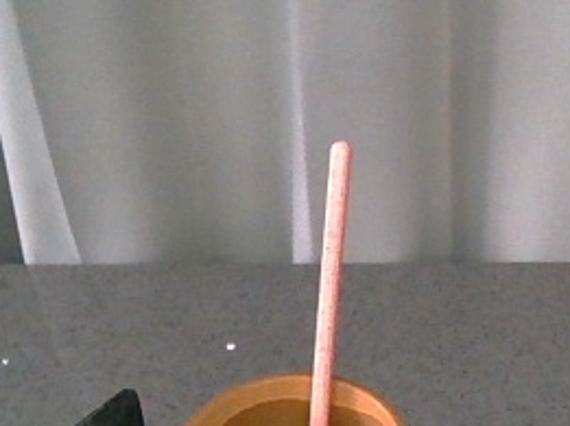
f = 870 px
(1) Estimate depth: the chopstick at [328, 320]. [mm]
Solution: Roughly 327 mm from the viewpoint.
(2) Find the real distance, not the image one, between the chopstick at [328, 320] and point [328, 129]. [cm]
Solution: My estimate is 28.7 cm.
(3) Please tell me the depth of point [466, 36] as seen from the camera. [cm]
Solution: 57.5 cm, roughly.
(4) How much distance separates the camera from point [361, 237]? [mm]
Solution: I'd say 646 mm.
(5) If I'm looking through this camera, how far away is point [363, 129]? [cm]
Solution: Around 59.9 cm.
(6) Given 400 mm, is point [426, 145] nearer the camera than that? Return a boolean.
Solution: false
